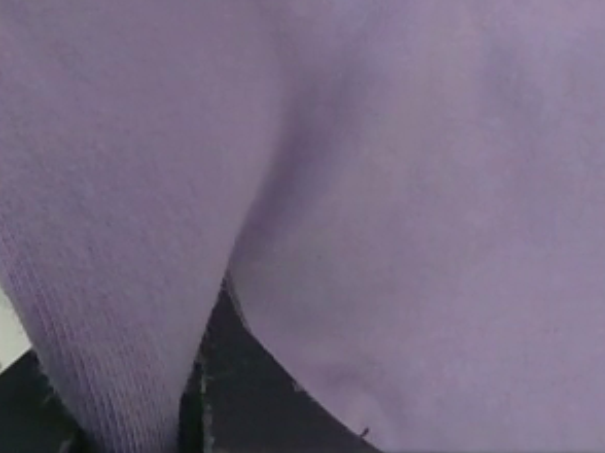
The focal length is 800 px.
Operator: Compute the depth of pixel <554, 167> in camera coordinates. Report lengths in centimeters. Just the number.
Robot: 20.1
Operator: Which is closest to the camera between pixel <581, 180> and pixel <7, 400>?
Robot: pixel <7, 400>
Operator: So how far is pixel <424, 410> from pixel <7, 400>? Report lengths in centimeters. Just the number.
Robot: 15.3
